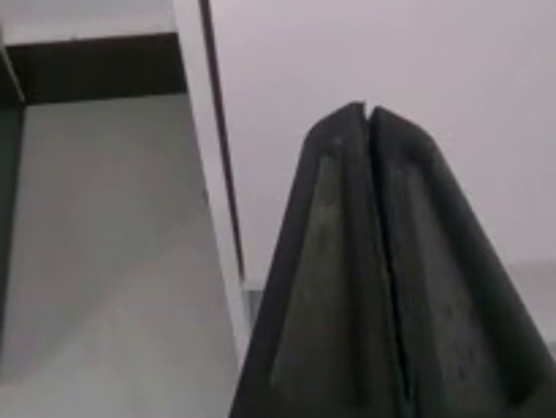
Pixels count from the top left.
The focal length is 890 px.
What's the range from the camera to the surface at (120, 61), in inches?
I'd estimate 26.2 inches.
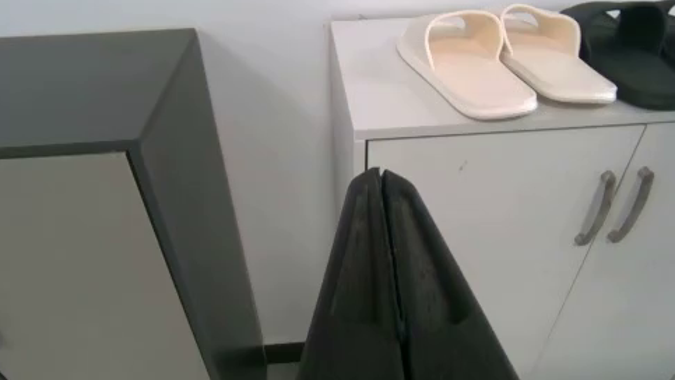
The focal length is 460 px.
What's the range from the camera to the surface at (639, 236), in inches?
I'd estimate 17.5 inches.
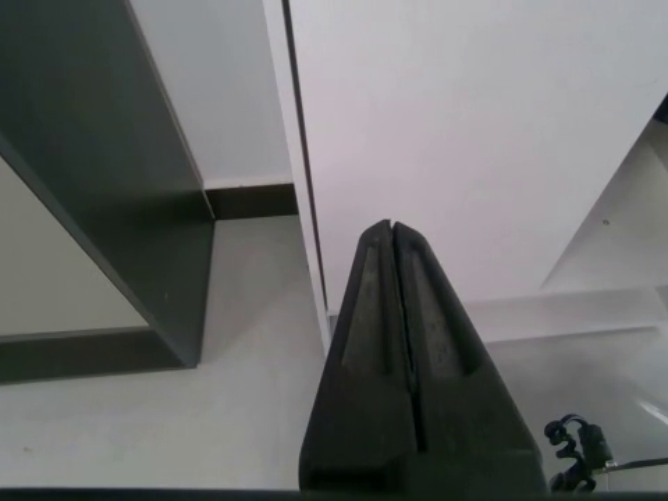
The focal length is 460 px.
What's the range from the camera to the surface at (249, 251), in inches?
I'd estimate 26.1 inches.
